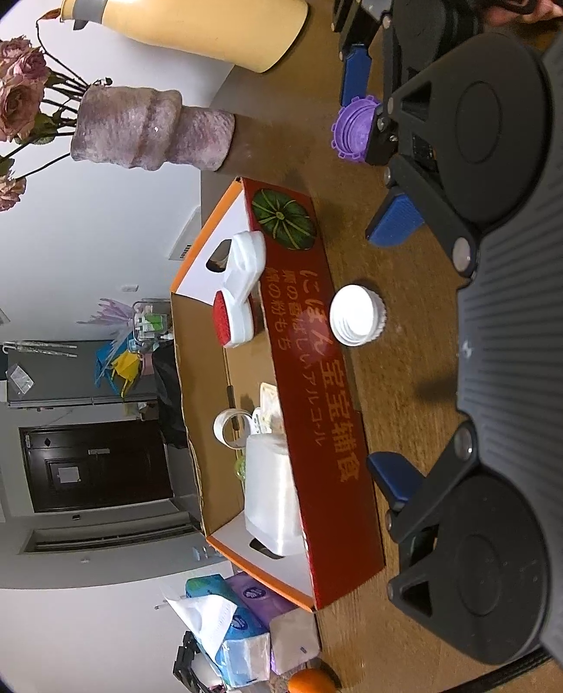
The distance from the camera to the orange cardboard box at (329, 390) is 218 millimetres.
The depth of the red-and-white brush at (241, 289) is 219 millimetres.
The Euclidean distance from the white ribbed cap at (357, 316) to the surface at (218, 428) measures 212 millimetres.
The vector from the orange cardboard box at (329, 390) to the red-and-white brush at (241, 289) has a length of 91 millimetres.
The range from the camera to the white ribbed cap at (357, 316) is 214 millimetres.
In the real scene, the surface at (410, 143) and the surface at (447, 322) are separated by 120 millimetres, point to point.
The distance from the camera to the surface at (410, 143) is 79 millimetres.
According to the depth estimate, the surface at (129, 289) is 1627 millimetres from the camera.
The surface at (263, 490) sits 221 millimetres from the camera.
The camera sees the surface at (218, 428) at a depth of 347 millimetres.
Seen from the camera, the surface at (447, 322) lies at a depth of 174 millimetres.
